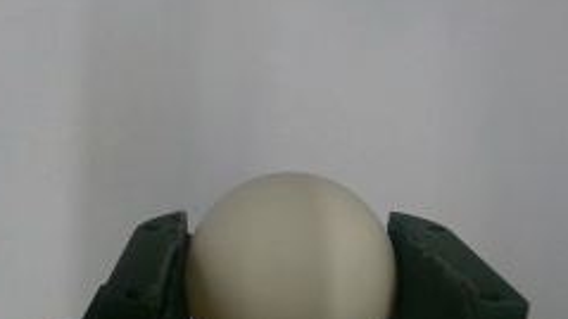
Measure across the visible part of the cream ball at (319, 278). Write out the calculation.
Actual size: about 3.3 cm
Endpoints: (186, 278), (395, 278)
Size in the image = 395 - 186 = 209 px
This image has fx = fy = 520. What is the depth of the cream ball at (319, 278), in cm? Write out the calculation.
Depth = focal length * actual size / size in the image = 520 * 3.3 / 209 = 8.2 cm
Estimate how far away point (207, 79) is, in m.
0.300
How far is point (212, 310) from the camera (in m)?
0.081
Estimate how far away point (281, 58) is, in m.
0.290
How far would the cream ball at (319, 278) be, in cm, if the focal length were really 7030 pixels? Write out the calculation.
Depth = focal length * actual size / size in the image = 7030 * 3.3 / 209 = 111.0 cm
